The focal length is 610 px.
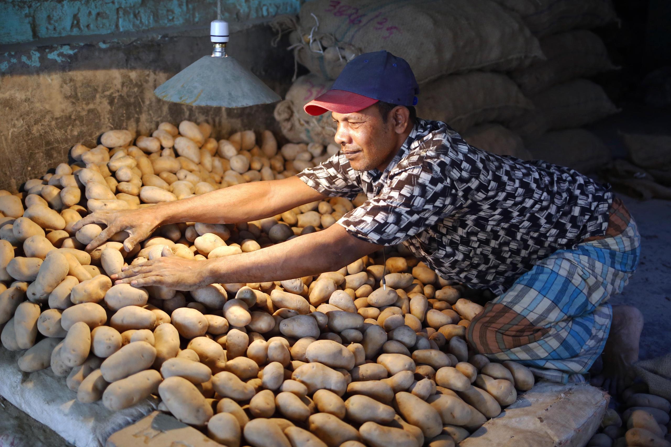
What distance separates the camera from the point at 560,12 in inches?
166

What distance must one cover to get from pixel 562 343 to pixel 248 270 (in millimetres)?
1160

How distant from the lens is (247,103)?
6.56ft

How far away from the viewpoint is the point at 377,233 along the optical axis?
6.47ft

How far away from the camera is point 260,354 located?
1965 millimetres

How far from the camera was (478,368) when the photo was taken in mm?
2217

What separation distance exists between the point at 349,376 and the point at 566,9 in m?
3.38

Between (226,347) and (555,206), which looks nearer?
(226,347)

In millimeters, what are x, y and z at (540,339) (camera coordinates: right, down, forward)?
(732, 417, 2223)

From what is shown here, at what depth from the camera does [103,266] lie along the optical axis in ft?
7.15

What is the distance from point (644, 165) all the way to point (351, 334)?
3508 millimetres

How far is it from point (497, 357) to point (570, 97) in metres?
3.01

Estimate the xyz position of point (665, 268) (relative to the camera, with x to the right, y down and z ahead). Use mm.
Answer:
(1840, 252, 3503)

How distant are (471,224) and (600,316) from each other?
617 millimetres

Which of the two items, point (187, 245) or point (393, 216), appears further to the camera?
point (187, 245)

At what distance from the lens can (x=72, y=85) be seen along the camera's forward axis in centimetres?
275

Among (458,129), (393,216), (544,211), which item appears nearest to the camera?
(393,216)

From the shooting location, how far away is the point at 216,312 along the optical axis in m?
2.13

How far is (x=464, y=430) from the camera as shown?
197 centimetres

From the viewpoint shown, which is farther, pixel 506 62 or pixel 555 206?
pixel 506 62

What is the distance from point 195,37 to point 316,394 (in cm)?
208

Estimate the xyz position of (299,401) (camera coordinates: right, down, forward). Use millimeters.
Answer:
(-103, 517, 1766)

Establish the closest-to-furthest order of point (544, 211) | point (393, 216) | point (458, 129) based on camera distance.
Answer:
point (393, 216) < point (544, 211) < point (458, 129)
